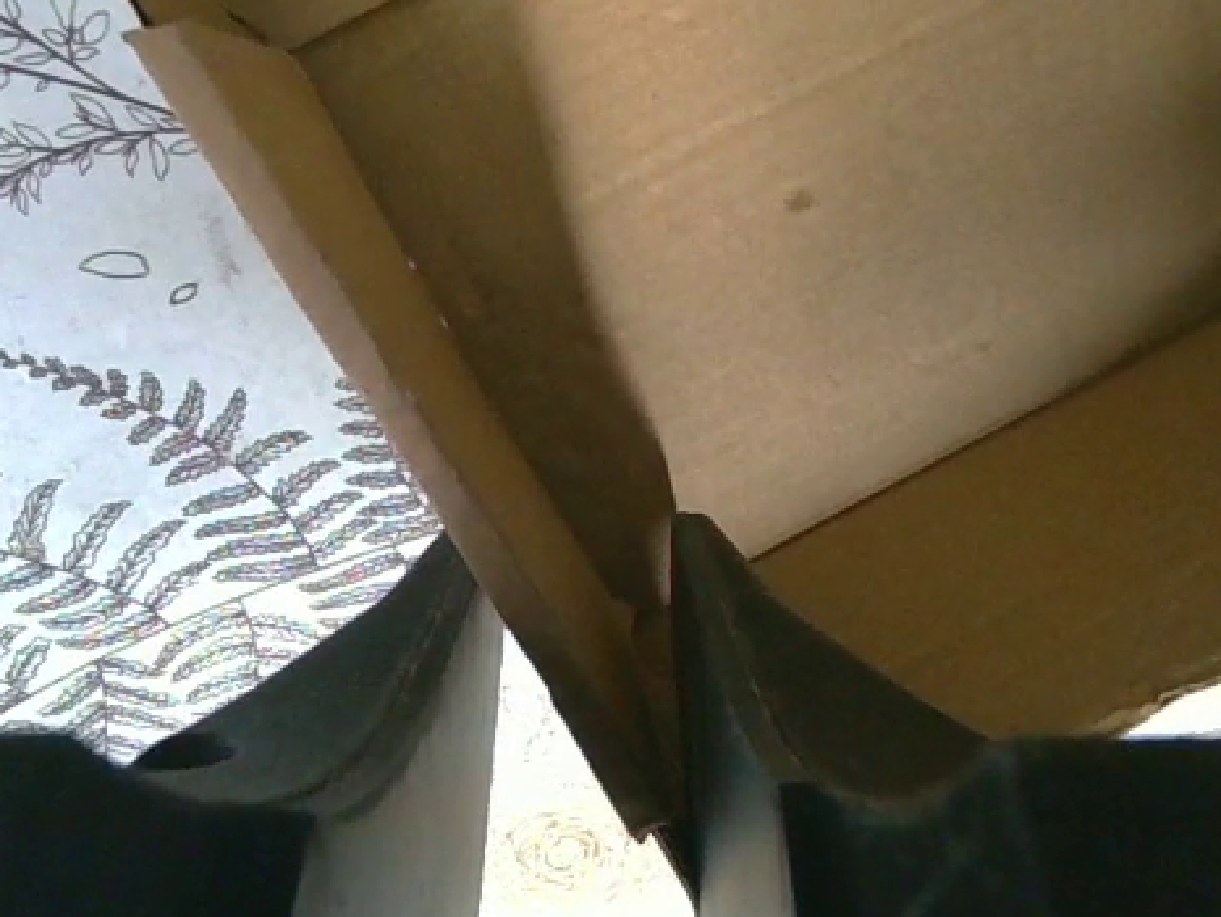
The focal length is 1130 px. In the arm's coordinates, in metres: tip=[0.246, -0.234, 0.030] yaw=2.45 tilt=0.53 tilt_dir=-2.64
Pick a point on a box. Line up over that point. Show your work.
Box: at (970, 163)
Spot straight below the gripper: (576, 482)
Error right in the picture: about 0.056 m
Error up in the picture: about 0.044 m
Picture right, in the arm's axes = (cos(yaw), sin(yaw)) = (cos(2.45), sin(2.45)) = (-0.770, 0.638)
Picture up, in the arm's axes = (-sin(yaw), cos(yaw)) = (-0.638, -0.770)
Move = error right * picture right + error up * picture up = 0.056 * (-0.770, 0.638) + 0.044 * (-0.638, -0.770) = (-0.071, 0.002) m
Goal = tip + move = (0.246, -0.234) + (-0.071, 0.002) = (0.175, -0.232) m
Distance to move = sqrt((-0.071)^2 + 0.002^2) = 0.071 m
Lined up to begin with (within 0.02 m)? 0.071 >= 0.02, so no
